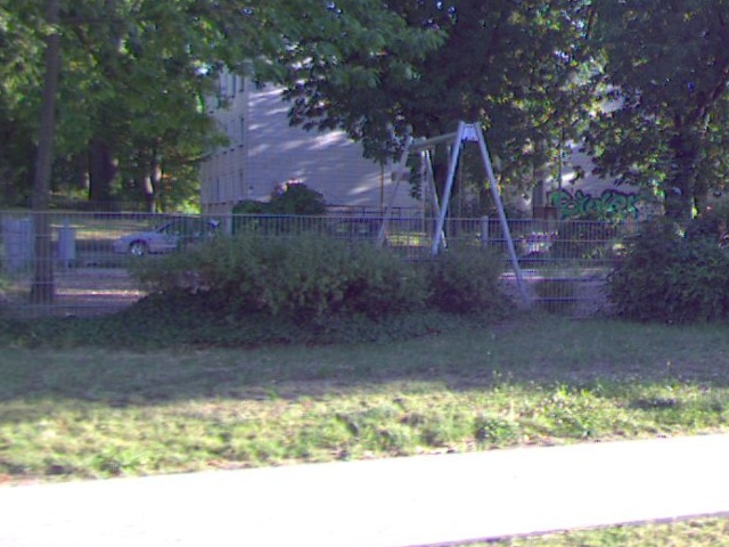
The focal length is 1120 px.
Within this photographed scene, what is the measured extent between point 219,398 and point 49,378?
1238mm

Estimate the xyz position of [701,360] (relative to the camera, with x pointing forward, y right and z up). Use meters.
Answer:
(8.48, 2.60, -0.67)

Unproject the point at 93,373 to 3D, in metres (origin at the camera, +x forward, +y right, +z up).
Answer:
(8.13, -1.71, -0.63)

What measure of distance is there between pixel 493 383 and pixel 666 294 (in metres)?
4.28

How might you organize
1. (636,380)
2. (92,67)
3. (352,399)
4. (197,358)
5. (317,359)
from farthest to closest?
(92,67) > (197,358) > (317,359) > (636,380) > (352,399)

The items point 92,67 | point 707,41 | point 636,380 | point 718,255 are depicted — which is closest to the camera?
point 636,380

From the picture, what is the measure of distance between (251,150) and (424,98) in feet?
107

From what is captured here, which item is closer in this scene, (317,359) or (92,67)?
(317,359)

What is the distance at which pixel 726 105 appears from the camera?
3382 centimetres

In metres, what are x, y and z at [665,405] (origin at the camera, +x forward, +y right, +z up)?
(7.31, 1.99, -0.86)

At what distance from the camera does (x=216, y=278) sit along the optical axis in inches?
424

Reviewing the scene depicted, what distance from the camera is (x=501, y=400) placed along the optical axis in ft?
24.4

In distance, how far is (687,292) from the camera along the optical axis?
11.4 metres

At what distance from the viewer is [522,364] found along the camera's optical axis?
8.33m

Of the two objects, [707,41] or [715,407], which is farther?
[707,41]

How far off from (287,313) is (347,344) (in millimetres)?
1035

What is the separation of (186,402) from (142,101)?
8.38 meters

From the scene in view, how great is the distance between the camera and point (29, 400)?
7.40 metres

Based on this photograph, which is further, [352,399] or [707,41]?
[707,41]

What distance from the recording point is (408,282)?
35.0ft

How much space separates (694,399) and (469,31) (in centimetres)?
2256

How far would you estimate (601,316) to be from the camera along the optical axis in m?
10.9

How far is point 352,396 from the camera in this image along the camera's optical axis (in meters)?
7.53
